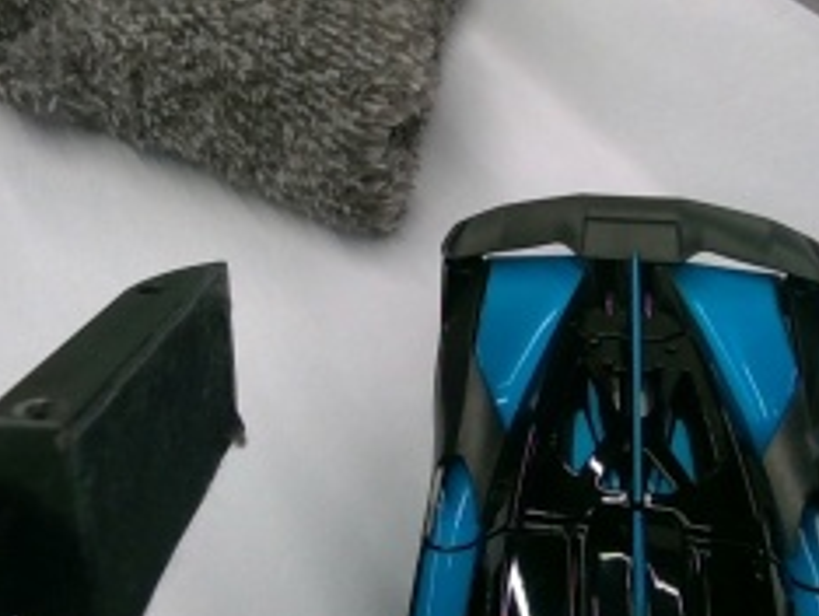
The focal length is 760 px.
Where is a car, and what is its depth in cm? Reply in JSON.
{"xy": [635, 533], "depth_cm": 10.6}
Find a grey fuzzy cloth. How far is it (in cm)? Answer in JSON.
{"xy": [211, 15], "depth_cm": 17.4}
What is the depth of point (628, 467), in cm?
11.3
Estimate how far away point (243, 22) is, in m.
0.171
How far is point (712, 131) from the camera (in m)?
0.189
